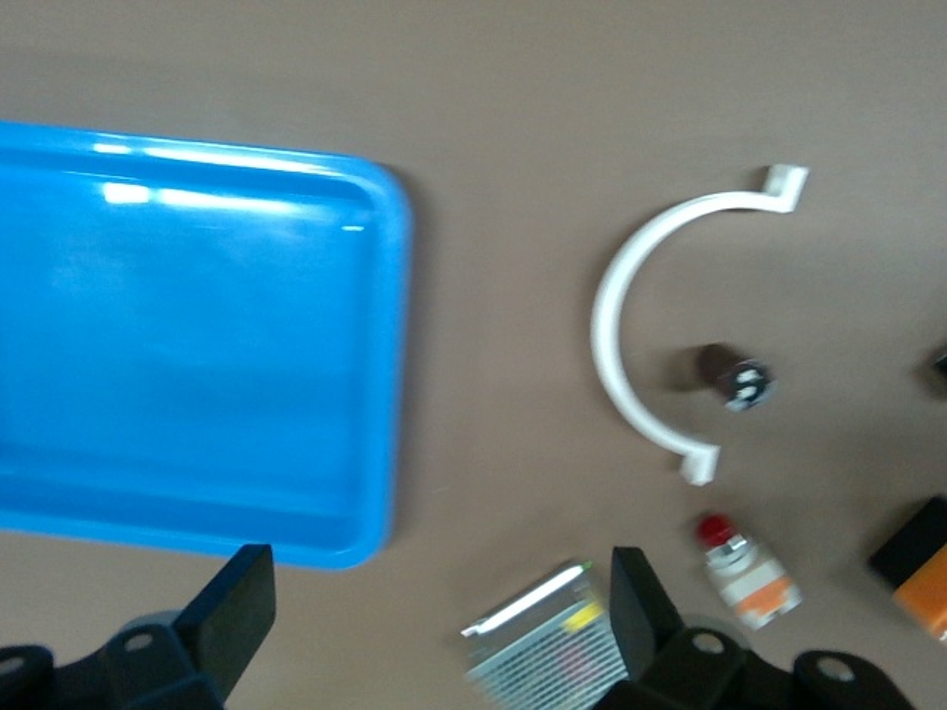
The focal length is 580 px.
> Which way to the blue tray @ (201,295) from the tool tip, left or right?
It's left for the blue tray @ (201,295).
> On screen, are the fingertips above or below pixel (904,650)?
In the picture, the fingertips are above pixel (904,650).
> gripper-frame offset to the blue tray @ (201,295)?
Move 17.0 cm left, 8.7 cm up and 21.6 cm forward.
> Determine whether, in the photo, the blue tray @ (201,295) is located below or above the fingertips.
The blue tray @ (201,295) appears above the fingertips in the photo.
